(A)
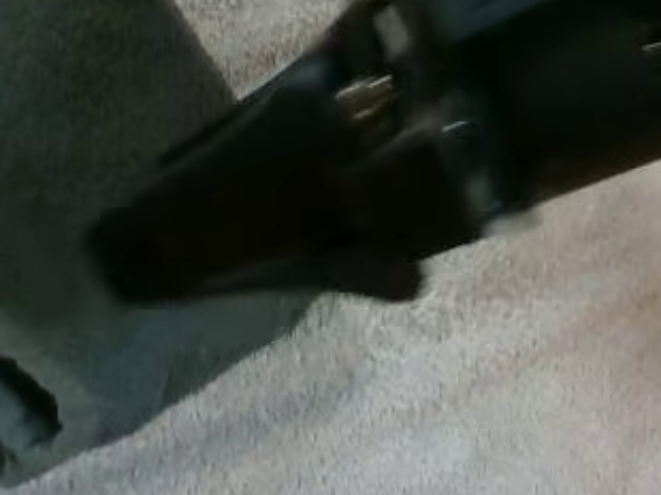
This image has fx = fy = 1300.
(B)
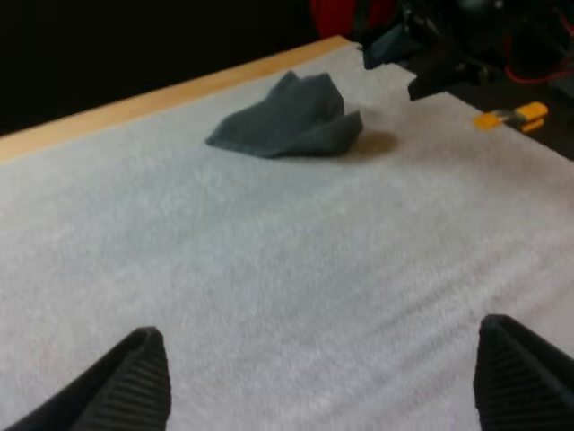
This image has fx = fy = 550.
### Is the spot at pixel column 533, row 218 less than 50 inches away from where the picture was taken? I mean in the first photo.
yes

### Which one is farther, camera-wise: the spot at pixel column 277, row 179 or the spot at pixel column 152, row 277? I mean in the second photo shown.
the spot at pixel column 277, row 179

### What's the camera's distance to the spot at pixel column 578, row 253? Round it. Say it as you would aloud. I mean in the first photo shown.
twenty-one inches

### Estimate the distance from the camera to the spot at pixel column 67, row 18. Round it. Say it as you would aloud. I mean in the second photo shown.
thirty-two inches

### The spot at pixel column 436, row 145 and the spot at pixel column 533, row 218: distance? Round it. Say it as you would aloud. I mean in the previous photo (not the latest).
twelve inches

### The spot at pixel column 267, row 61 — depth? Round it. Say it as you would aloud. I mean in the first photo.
nineteen inches

